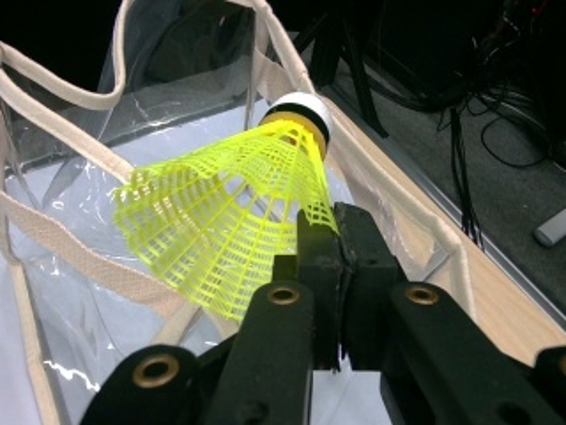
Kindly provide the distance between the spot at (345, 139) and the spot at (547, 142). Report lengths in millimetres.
1682
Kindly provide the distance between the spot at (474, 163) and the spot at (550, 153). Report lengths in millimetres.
348
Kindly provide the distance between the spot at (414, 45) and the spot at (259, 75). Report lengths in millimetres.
1420
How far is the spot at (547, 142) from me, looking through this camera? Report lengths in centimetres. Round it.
149
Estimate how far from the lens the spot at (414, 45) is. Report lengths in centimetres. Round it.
146
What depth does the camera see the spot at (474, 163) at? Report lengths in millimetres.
1391
